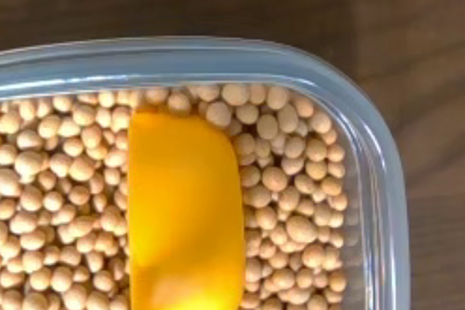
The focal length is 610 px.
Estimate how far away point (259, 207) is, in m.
0.179
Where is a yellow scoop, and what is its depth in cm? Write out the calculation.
Pixel: (184, 186)
Endpoints: (131, 266), (242, 262)
Span in pixels = √((242 − 131)² + (266 − 262)²) = 111 px
Actual span ≈ 3.1 cm
Distance from the camera = focal length × actual span ÷ span in pixels = 610 × 3.1 ÷ 111 = 17.0 cm
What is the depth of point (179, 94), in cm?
17.1
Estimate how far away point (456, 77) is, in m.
0.229
